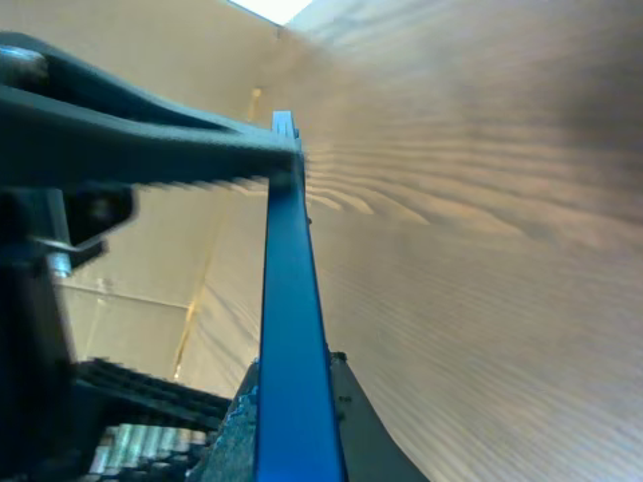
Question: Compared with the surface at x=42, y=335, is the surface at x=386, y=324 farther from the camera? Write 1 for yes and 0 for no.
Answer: 1

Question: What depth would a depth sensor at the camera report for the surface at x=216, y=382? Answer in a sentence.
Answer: The surface at x=216, y=382 has a depth from the camera of 660 mm.

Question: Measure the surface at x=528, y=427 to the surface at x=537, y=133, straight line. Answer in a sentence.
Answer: The surface at x=528, y=427 and the surface at x=537, y=133 are 176 mm apart.

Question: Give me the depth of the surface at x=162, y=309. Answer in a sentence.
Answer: The surface at x=162, y=309 lies at roughly 846 mm from the camera.

